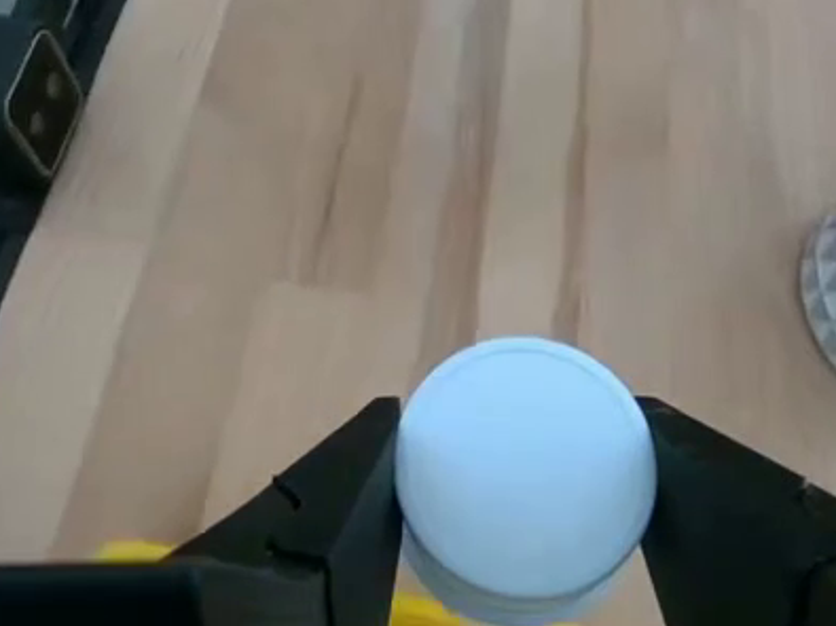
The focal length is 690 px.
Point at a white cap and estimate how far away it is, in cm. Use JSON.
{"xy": [523, 451], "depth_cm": 9.3}
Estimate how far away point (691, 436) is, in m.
0.088
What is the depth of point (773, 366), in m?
0.327
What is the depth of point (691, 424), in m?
0.094
